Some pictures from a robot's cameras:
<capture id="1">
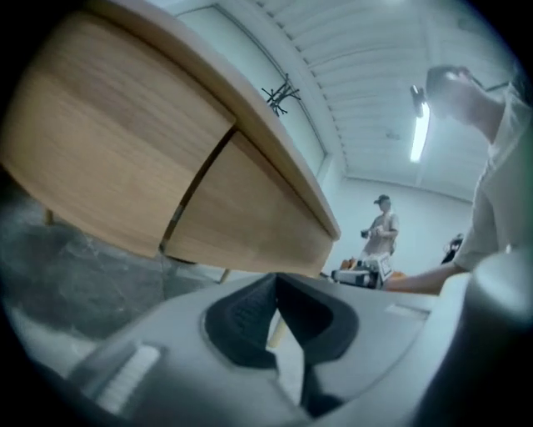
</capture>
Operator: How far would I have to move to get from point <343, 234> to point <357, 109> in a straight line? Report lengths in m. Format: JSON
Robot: {"value_m": 2.60}
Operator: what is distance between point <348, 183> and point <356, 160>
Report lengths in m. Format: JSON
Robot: {"value_m": 0.66}
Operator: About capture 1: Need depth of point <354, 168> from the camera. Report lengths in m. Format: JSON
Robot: {"value_m": 2.94}
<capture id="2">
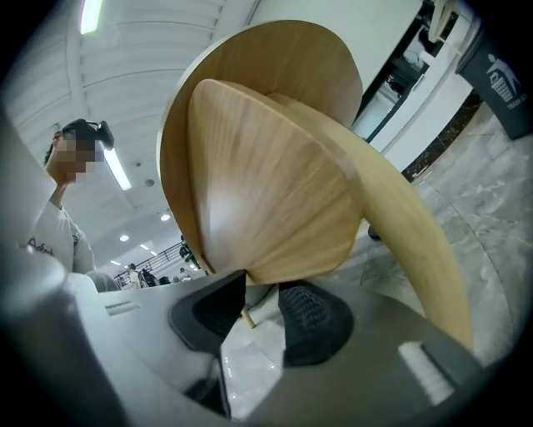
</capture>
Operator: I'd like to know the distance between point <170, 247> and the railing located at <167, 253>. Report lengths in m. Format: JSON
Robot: {"value_m": 0.36}
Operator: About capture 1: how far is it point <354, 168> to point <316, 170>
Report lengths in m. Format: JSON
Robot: {"value_m": 1.42}
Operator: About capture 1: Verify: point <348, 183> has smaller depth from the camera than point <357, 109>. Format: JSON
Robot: {"value": false}
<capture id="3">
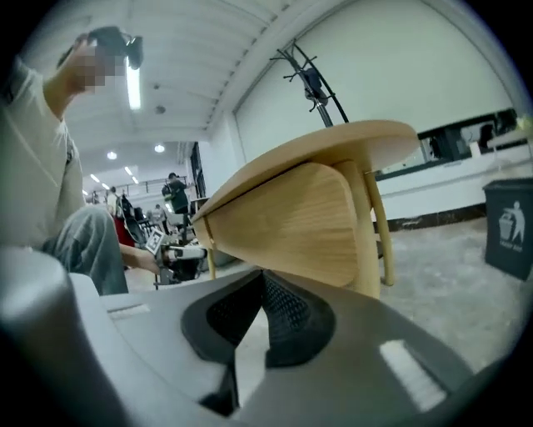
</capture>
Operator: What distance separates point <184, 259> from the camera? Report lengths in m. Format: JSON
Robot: {"value_m": 0.29}
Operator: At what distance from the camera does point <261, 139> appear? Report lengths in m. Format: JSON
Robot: {"value_m": 1.81}
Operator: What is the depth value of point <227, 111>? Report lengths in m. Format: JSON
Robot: {"value_m": 2.17}
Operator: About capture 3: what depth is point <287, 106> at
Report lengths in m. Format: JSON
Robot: {"value_m": 1.33}
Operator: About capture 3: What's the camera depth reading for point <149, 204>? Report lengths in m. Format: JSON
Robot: {"value_m": 5.51}
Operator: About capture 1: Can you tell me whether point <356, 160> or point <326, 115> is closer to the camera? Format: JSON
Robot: {"value": "point <326, 115>"}
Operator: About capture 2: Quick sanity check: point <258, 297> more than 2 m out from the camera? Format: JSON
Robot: {"value": false}
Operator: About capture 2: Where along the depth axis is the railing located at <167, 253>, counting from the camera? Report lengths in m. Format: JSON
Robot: {"value_m": 6.46}
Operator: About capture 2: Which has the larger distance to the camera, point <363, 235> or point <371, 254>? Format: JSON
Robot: {"value": "point <363, 235>"}
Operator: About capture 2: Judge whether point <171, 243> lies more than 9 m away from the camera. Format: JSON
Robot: {"value": false}
